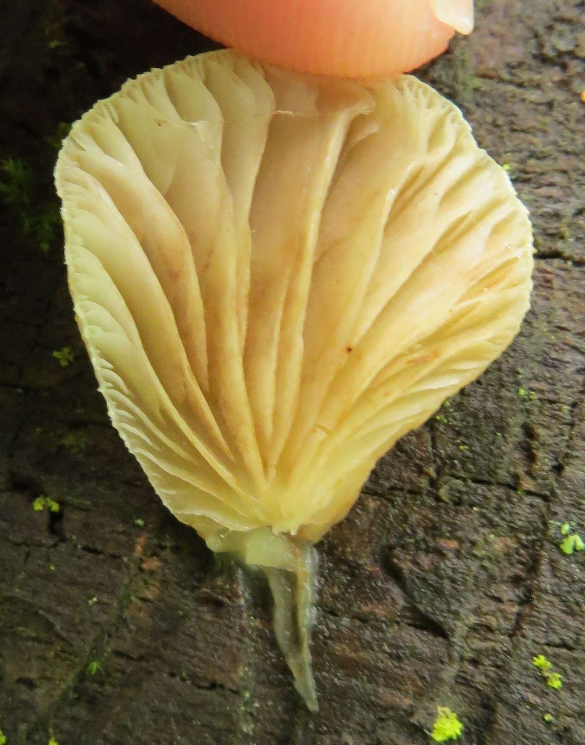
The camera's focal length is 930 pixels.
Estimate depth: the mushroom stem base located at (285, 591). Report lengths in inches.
1.7in.
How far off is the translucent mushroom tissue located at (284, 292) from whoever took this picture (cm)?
4.0cm.
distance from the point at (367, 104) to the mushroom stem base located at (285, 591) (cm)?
2.2cm.
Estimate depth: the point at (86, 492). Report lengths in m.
0.044m.
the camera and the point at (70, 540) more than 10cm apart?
No.
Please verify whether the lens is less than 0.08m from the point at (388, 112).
Yes.
